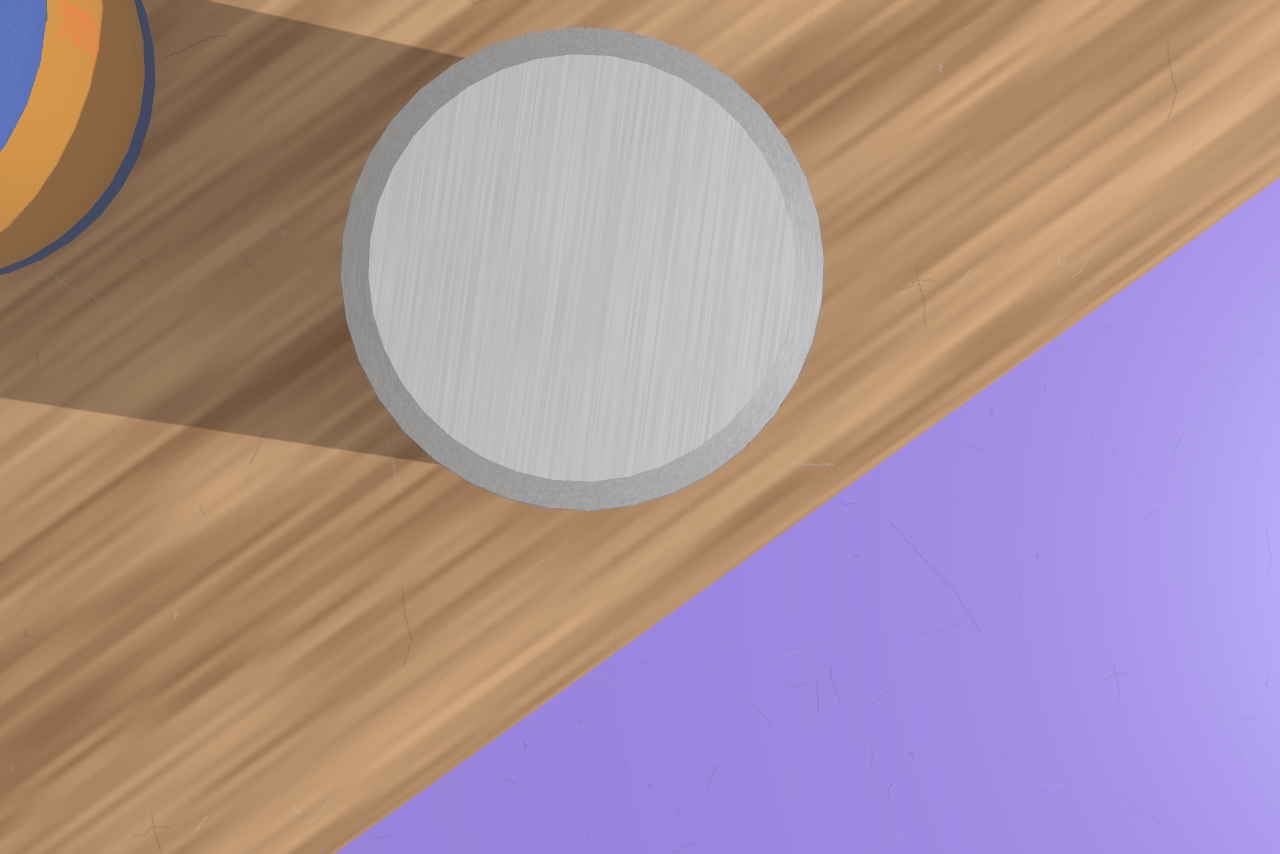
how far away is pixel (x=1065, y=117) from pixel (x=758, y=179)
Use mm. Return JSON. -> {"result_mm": 135}
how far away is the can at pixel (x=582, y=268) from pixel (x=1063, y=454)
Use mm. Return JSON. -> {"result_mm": 1041}
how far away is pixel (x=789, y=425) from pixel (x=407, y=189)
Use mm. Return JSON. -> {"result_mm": 139}
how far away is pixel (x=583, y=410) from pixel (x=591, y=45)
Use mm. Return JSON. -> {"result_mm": 50}
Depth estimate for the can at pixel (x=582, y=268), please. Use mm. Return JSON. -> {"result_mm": 518}
